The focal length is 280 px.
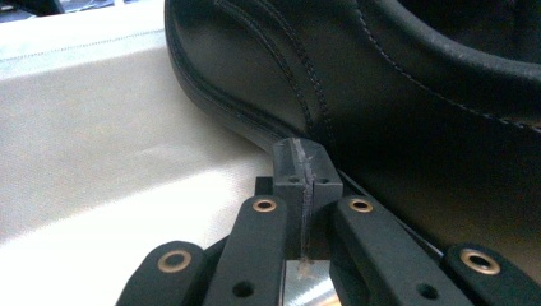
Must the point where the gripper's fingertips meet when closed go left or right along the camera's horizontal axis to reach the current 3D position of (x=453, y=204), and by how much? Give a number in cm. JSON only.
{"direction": "right", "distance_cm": 3.9}

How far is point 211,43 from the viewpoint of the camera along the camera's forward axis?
0.12 metres

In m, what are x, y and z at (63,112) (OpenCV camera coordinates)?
(-0.136, -0.027, 0.180)

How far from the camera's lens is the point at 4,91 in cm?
19.1

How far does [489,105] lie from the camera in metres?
0.06

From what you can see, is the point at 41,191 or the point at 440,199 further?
the point at 41,191

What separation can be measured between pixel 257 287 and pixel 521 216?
2.52 inches

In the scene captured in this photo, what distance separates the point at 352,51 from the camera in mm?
75

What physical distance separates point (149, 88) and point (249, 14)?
12.9 cm

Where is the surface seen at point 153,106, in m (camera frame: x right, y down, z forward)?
(-0.079, -0.032, 0.186)

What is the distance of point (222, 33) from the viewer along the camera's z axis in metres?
0.12

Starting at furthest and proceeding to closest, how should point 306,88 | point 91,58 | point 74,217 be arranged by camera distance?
point 91,58 → point 74,217 → point 306,88

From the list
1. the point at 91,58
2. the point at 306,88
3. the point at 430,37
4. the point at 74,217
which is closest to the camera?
the point at 430,37

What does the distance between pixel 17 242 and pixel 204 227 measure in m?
0.09

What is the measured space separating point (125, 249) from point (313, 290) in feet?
0.28

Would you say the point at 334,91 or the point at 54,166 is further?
the point at 54,166

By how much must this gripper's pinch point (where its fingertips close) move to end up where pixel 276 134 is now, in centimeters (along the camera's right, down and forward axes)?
(-0.7, -1.5, -0.3)

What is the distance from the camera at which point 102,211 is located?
13.8 centimetres

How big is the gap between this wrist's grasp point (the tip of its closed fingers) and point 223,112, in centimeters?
4.6

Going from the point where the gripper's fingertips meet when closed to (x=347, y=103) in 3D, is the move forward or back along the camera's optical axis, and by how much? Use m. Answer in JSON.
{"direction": "back", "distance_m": 0.031}

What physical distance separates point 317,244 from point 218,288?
42 mm

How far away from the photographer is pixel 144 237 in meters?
0.13

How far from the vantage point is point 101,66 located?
0.692ft

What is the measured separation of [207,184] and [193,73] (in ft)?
0.20

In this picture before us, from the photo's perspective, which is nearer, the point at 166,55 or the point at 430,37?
the point at 430,37

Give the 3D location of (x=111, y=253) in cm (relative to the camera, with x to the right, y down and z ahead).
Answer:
(-7.2, 4.6, 12.5)

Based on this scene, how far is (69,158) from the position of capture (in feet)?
0.52
